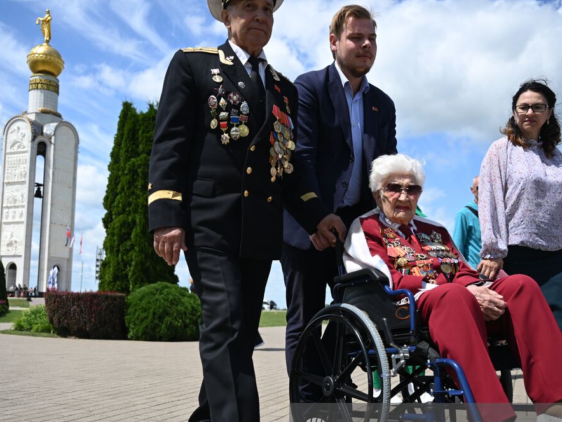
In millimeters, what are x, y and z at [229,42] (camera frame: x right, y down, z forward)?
(-264, -870, 3250)

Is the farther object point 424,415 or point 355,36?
point 355,36

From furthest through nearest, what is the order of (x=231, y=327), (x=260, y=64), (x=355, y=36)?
(x=355, y=36)
(x=260, y=64)
(x=231, y=327)

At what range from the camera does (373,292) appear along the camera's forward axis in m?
2.89

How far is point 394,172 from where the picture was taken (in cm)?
326

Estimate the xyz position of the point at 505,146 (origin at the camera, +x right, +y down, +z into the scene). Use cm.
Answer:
(137, -39, 378)

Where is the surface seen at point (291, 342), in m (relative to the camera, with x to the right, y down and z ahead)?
(0.06, 0.77, 3.56)

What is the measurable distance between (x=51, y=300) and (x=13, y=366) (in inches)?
300

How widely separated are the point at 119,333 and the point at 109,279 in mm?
2482

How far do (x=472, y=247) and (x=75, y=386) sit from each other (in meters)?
4.14

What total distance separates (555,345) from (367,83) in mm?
2080

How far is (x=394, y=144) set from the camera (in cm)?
402

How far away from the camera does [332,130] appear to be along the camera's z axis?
3.79 metres

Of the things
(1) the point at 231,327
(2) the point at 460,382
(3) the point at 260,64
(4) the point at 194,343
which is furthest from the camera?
(4) the point at 194,343

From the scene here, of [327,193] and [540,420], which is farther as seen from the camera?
[327,193]

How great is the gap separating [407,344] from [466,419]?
0.40m

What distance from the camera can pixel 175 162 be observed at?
2.89 meters

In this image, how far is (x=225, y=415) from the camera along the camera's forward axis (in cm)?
262

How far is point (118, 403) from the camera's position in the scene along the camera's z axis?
202 inches

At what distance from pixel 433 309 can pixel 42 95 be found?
2505 inches

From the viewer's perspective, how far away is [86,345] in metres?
12.0

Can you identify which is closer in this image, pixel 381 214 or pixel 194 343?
pixel 381 214

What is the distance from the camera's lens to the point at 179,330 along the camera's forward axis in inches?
545
